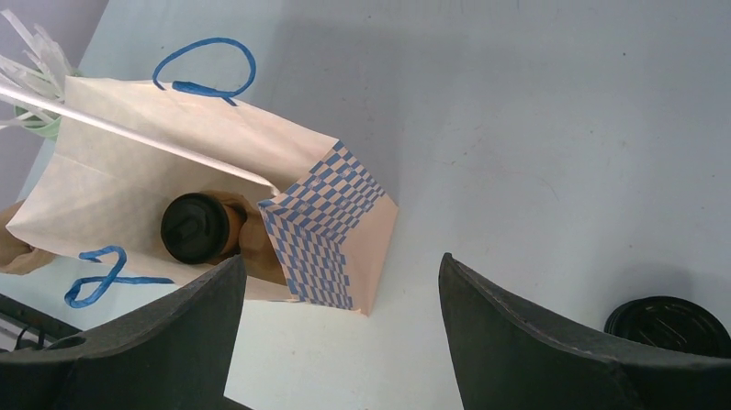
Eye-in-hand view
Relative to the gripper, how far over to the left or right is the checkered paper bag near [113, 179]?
24.3 cm left.
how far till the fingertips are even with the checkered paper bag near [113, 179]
21.5 cm.
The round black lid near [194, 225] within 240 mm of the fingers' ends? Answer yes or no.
No.
